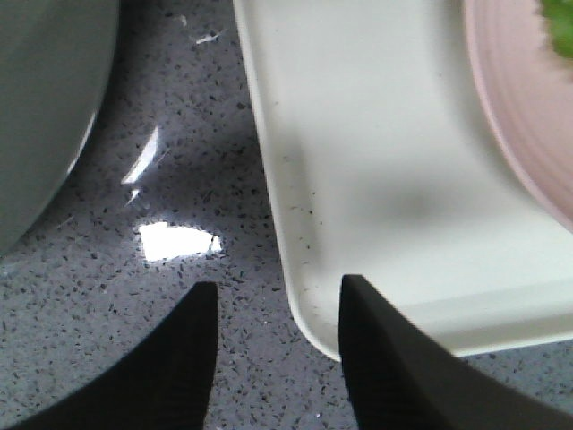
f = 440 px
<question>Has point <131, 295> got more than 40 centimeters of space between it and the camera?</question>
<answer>no</answer>
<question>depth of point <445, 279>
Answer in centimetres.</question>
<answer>17.3</answer>
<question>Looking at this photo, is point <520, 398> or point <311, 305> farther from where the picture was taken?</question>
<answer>point <311, 305></answer>
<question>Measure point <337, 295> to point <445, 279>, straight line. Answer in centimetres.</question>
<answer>4.2</answer>
